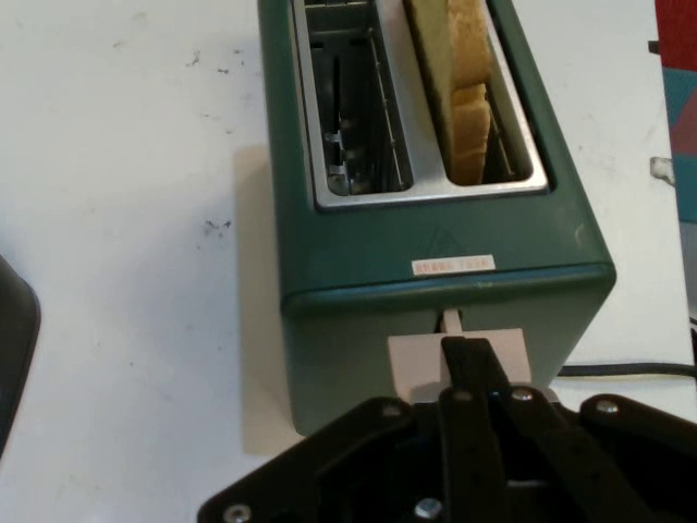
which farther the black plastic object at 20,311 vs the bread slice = the black plastic object
